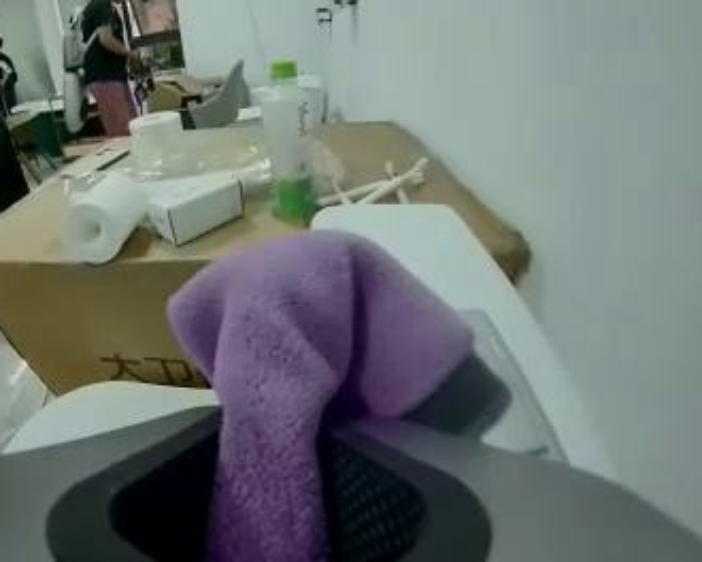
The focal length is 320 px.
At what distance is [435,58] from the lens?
0.531m

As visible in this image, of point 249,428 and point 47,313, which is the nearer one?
point 249,428

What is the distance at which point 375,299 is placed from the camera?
0.337 ft

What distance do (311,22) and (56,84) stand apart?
3175mm

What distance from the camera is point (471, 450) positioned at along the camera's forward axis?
0.076 m

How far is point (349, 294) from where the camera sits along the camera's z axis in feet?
0.312

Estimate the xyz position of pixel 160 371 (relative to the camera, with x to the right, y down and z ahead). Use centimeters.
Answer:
(-28.1, 14.5, 42.8)

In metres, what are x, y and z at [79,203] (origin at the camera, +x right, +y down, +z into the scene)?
(-0.271, -0.076, 0.246)

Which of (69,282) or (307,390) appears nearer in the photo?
(307,390)

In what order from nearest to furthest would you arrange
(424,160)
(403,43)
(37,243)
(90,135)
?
(37,243) < (424,160) < (403,43) < (90,135)

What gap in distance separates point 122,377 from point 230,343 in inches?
20.31

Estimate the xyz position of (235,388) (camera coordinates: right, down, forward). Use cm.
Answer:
(-3.0, 2.9, 8.1)

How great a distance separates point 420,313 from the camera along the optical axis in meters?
0.105

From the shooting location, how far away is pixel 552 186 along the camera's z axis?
12.13 inches

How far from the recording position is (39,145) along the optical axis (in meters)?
2.237

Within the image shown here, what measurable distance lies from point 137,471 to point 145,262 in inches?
12.17

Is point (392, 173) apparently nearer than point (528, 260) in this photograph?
No

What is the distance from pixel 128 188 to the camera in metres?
0.310

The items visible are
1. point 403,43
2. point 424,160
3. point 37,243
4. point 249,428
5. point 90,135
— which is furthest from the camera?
point 90,135

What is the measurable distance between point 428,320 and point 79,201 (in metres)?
0.342

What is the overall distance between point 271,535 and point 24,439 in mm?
506

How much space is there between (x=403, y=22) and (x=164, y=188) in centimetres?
69.1

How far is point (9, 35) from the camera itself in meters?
1.799
